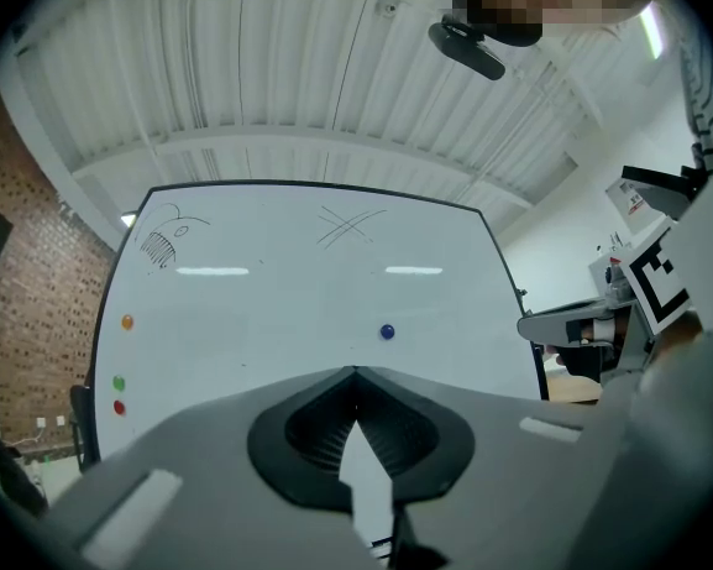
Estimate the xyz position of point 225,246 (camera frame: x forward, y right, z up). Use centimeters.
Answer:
(36.3, -29.3, 8.4)

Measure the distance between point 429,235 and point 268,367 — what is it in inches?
20.84

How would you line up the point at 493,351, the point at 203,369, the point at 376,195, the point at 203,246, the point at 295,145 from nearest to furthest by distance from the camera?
the point at 203,369 → the point at 203,246 → the point at 493,351 → the point at 376,195 → the point at 295,145

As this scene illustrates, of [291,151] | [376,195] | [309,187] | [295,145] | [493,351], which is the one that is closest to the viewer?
[493,351]

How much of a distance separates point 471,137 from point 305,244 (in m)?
2.413

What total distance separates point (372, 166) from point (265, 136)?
1.175 m

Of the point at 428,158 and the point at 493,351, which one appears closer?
the point at 493,351

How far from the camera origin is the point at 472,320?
1.445ft

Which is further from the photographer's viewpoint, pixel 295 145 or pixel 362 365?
pixel 295 145

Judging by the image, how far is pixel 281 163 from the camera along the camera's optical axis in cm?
166.0

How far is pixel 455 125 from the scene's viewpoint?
4.768ft

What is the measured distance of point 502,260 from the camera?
587 mm

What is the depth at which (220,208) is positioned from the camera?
0.397 metres

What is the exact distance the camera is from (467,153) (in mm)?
1762

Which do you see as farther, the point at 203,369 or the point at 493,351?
the point at 493,351

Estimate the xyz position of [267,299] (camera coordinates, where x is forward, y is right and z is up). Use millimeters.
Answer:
(344, -174, -30)

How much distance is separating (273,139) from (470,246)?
1.700 metres

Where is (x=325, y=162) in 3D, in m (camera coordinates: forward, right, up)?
(1.758, -0.332, 1.309)

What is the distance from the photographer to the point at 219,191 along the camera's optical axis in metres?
0.416

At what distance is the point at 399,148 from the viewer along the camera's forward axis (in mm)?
1602

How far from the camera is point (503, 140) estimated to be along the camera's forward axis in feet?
5.005

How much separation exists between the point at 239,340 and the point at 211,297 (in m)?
0.106

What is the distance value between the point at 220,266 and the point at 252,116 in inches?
68.46
